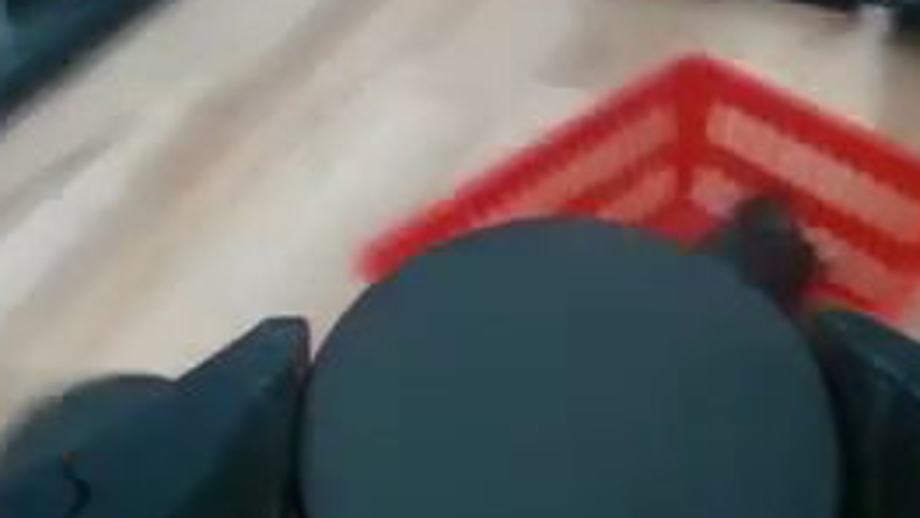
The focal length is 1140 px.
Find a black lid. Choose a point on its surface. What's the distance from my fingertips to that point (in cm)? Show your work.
Where the fingertips would meet: at (567, 368), depth ≈ 11.0 cm
Black lid: at (568, 442), depth ≈ 9.1 cm
Ahead = object depth − fingertip depth = 9.1 − 11.0 = -1.9 cm
Right of the fingertips ≈ -0.2 cm
Down from the fingertips ≈ 0.3 cm
Straight-line distance = √(ahead² + right² + down²) = √((-1.9)² + (-0.2)² + 0.3²) = 1.9 cm
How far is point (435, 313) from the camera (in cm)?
9.8
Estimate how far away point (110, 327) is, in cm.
36.8
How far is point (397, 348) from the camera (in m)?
0.096
